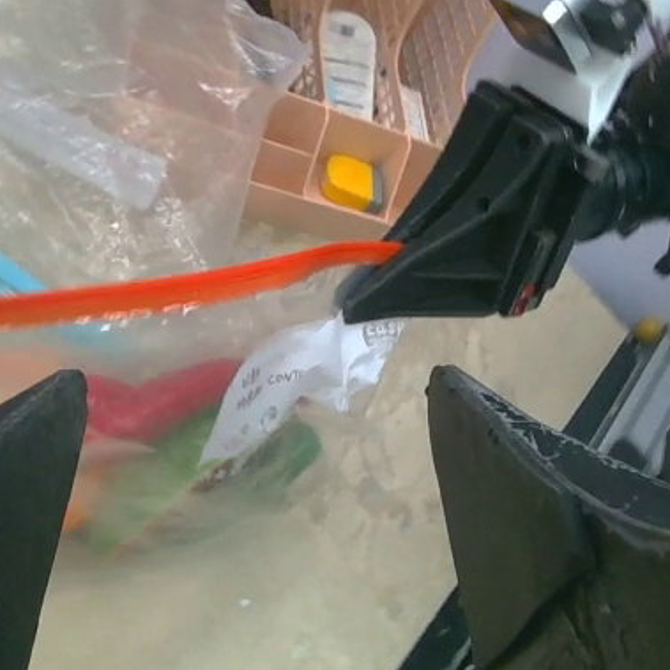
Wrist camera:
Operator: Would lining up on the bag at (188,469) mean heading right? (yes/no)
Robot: no
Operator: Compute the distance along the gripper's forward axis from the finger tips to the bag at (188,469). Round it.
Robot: Looks like 8 centimetres.
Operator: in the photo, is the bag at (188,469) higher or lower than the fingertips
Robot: In the photo, the bag at (188,469) appears lower than the fingertips.
